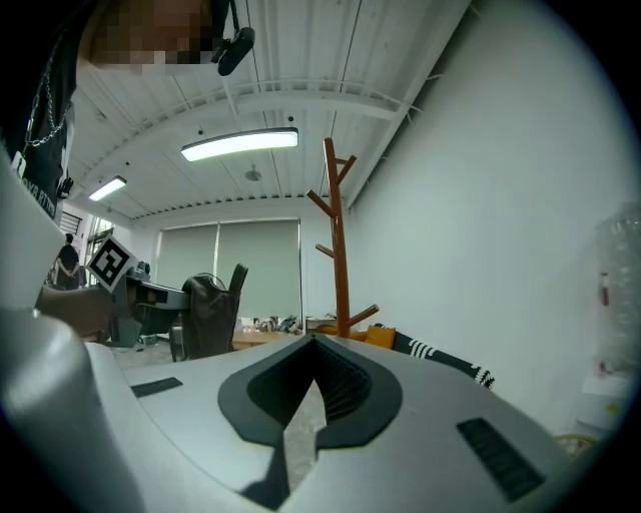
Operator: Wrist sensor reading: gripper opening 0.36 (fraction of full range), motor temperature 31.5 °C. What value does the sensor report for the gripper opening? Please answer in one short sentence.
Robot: The reported gripper opening is 0.36 of its full range.
Operator: From where this photo was taken, how far away is the rack at (340,249) (m)? Tell me briefly.
Robot: That's 0.38 m.
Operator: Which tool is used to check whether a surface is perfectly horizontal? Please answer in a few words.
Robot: A spirit level
Operator: Is the spot at (393,290) farther from the camera than the spot at (365,303)? Yes or no?
Robot: No.
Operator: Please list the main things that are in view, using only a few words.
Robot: Coat rack, dark chair, desk, ceiling lights, window blinds, striped fabric, person, square marker, gripper
Operator: Farther one, the spot at (218,167) or the spot at (297,310)? Tell me briefly.
Robot: The spot at (297,310) is more distant.
Operator: More than 5 m between the camera and the spot at (308,208)? Yes or no?
Robot: No.
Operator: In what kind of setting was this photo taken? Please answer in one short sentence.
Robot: The photo was taken indoors, in what appears to be an office or workshop with white walls.
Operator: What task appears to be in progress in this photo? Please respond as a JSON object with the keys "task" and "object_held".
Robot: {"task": "unclear; no manipulation is plainly visible", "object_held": null}
